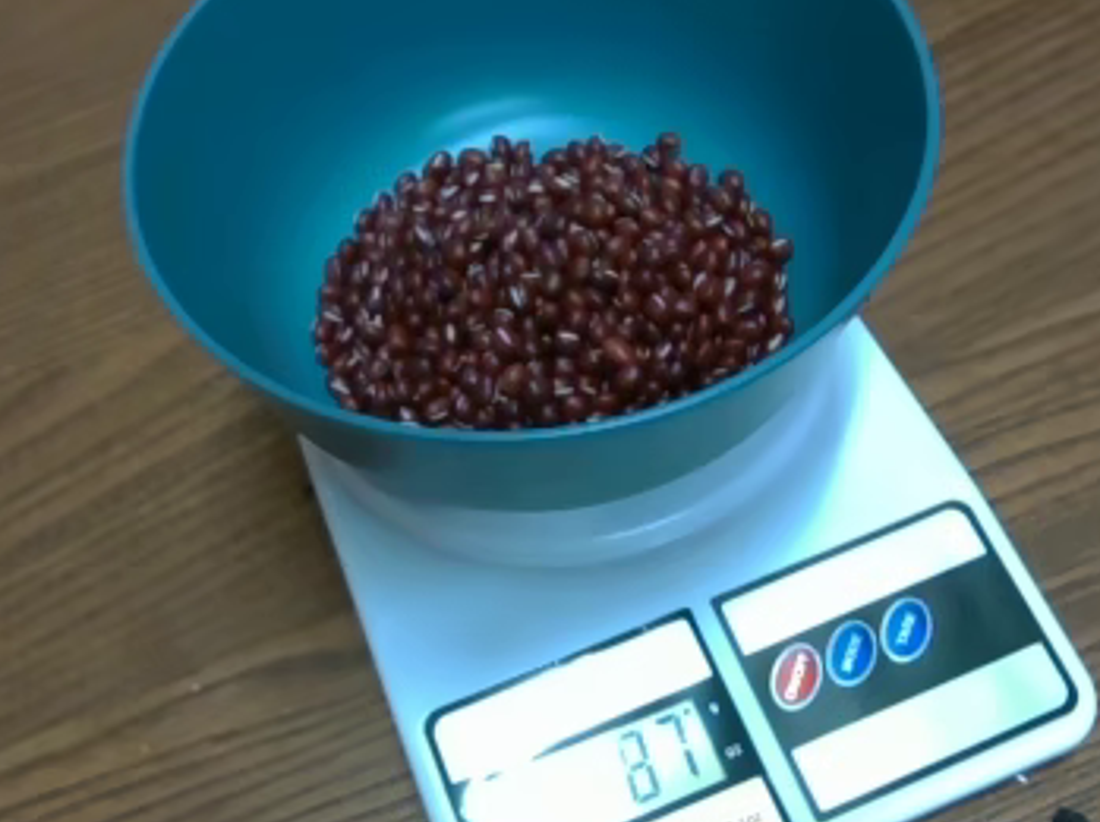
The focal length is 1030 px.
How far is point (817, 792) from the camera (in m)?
0.226
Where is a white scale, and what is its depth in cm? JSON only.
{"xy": [720, 669], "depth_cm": 23.7}
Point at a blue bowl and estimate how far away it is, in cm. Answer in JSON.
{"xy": [341, 67], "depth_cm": 26.4}
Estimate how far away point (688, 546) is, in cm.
24.8
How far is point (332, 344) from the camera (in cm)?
25.1
